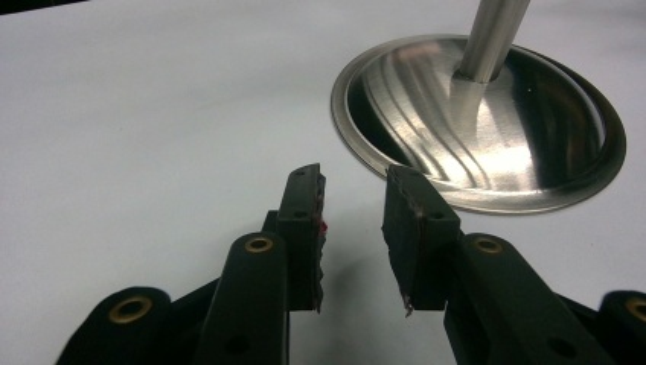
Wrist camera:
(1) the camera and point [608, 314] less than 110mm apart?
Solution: yes
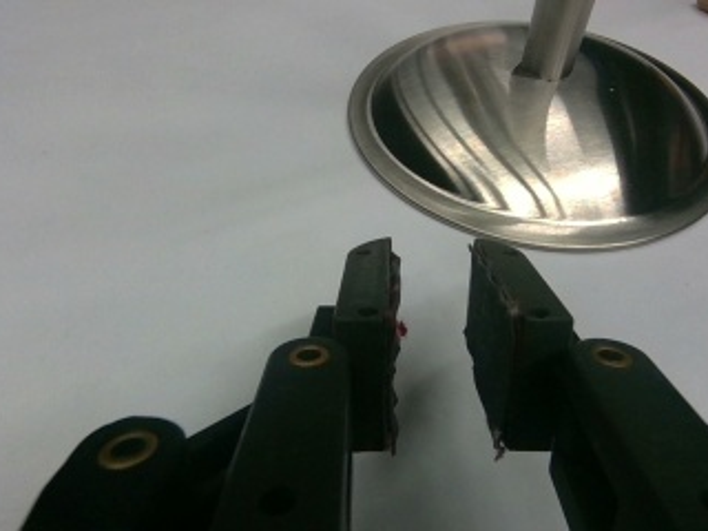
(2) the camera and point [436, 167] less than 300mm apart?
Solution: yes
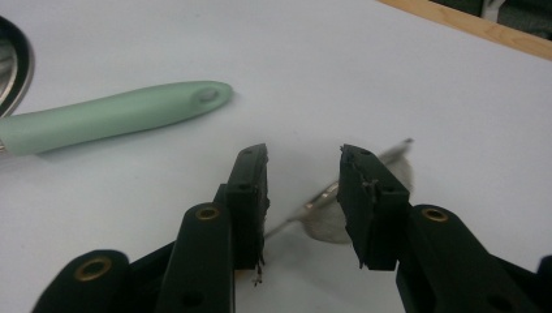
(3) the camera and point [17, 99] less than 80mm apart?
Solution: no
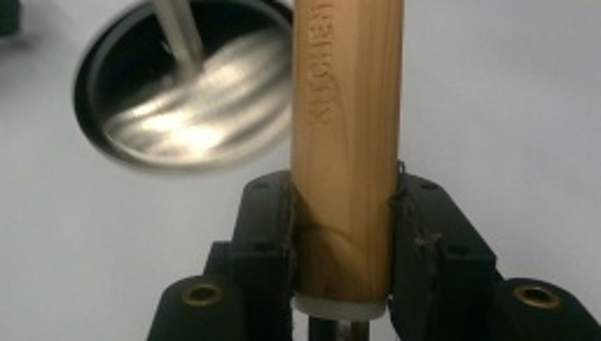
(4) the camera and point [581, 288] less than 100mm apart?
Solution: no
